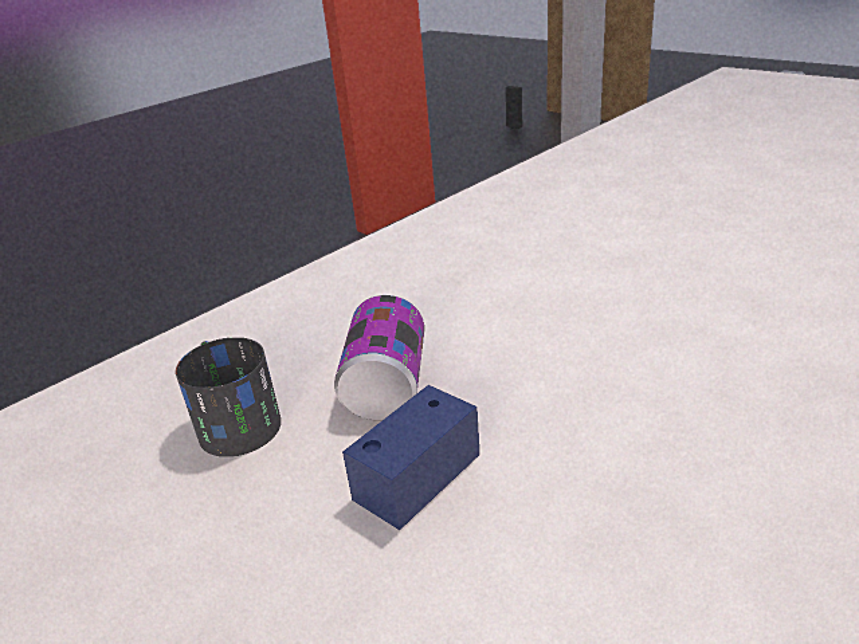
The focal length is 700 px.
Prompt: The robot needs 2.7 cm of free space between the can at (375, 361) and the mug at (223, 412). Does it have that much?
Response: yes

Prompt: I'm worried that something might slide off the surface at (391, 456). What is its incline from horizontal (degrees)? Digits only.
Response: 0

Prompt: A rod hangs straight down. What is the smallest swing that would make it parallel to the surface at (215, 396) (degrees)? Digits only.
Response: 0

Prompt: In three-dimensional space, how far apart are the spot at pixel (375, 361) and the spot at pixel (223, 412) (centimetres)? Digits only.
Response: 13.4

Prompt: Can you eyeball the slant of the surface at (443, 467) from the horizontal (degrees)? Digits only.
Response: 90

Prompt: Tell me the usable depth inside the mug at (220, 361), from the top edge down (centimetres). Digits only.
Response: 7.0

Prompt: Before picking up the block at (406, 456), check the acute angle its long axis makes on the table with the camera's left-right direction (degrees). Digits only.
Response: 50

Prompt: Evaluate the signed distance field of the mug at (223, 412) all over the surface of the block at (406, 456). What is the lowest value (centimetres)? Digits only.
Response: 11.2

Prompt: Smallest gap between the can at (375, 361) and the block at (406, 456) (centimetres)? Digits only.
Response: 2.0

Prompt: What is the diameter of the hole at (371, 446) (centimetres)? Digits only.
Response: 1.4

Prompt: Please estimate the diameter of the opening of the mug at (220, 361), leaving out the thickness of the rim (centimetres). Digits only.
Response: 7.4

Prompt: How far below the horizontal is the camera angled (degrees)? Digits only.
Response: 32

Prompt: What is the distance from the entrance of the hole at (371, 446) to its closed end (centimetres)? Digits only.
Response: 0.4

